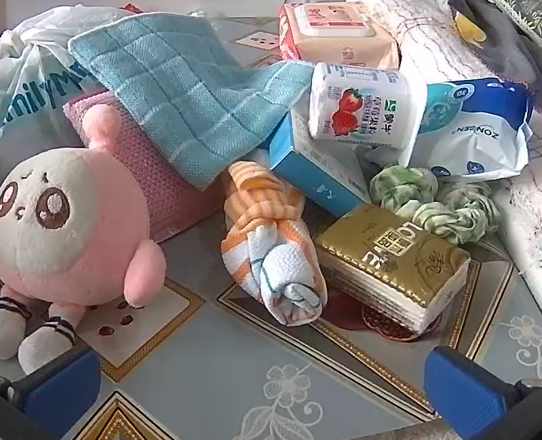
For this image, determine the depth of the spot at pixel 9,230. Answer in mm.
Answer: 219
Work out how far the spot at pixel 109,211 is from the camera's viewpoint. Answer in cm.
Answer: 22.9
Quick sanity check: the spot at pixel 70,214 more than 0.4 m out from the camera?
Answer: No
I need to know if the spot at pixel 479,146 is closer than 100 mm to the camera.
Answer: No
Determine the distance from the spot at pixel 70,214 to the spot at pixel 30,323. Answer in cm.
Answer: 6.2
